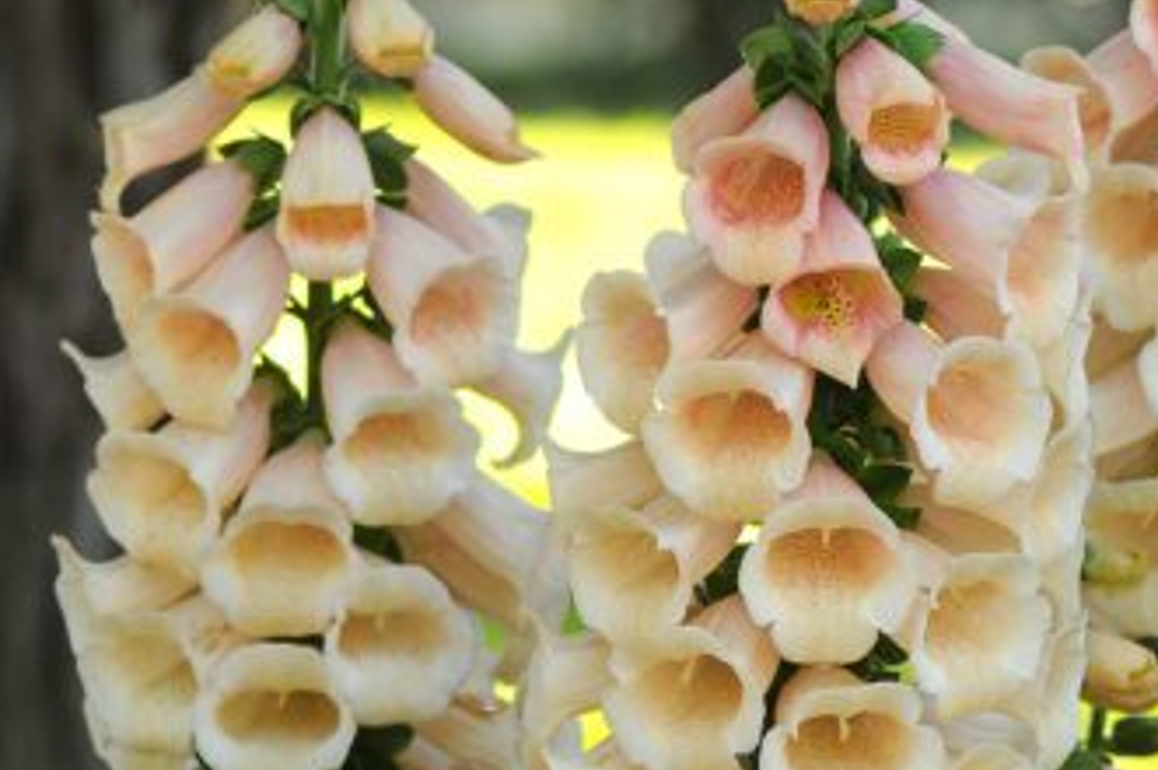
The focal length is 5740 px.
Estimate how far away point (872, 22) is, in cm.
153.1
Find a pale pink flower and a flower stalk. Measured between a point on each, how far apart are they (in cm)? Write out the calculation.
Pale pink flower: at (760, 190), depth ≈ 151.3 cm
Flower stalk: at (299, 460), depth ≈ 159.6 cm
Difference across the image ≈ 15.3 cm
Depth difference = 159.6 - 151.3 = 8.3 cm
Straight-line distance = √(difference across the image² + depth difference²) = √(15.3² + 8.3²) = 17.4 cm
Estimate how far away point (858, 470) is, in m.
1.527
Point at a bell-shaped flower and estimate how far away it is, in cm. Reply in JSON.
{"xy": [390, 432], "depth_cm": 158.9}
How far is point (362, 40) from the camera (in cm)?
158.7
